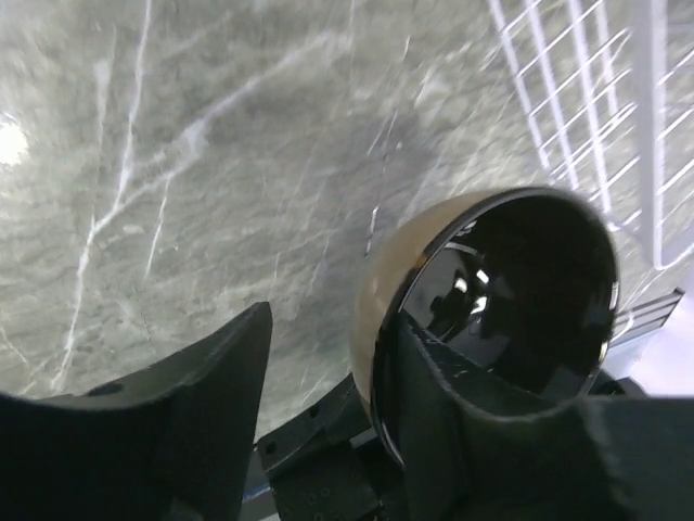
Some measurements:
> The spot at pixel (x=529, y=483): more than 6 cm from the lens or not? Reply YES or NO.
NO
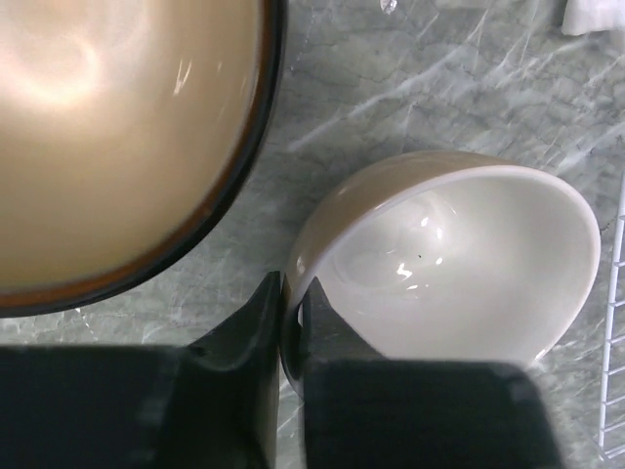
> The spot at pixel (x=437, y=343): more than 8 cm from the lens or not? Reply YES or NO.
YES
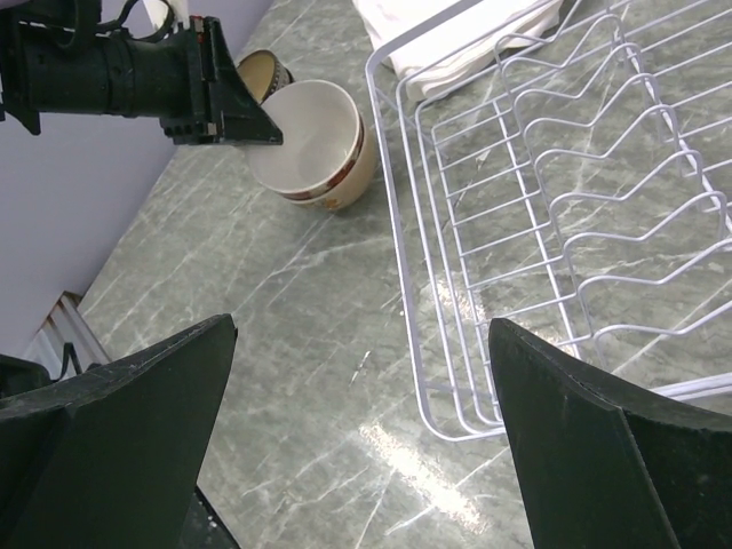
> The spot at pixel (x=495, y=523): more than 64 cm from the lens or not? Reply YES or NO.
NO
